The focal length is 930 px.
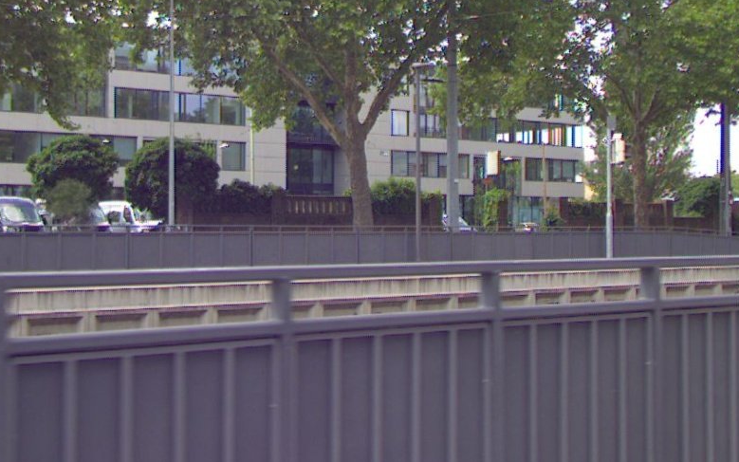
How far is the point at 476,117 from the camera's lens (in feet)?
158

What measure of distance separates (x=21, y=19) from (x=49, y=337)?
1527 centimetres

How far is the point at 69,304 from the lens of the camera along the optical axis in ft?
41.6

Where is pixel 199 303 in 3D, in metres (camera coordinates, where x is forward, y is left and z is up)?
(14.05, 2.61, -1.06)

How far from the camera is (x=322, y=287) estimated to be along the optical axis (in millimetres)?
15589

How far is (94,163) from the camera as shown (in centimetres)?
3586

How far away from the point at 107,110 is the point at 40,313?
62.8m

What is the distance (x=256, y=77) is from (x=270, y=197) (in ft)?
18.0

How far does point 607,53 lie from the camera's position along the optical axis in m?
48.2

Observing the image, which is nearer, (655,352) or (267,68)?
(655,352)

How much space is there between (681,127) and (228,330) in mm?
69492

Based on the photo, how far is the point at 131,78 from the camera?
2900 inches

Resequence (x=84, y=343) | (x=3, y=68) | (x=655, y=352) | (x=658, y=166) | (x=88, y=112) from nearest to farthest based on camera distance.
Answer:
1. (x=655, y=352)
2. (x=84, y=343)
3. (x=3, y=68)
4. (x=88, y=112)
5. (x=658, y=166)

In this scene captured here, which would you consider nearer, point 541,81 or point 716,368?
point 716,368

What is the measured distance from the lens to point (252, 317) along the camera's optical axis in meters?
14.6

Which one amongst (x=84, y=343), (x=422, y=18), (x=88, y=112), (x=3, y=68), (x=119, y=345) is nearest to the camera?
(x=119, y=345)

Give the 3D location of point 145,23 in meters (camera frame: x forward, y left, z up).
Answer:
(31.40, 7.77, 6.91)

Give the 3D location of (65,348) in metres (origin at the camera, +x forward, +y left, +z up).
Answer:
(11.27, 3.78, -1.42)

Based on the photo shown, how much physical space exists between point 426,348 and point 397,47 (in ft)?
84.6

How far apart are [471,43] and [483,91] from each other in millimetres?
10682

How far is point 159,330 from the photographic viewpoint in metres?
12.8

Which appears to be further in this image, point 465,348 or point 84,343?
point 84,343

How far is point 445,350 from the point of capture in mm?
7142
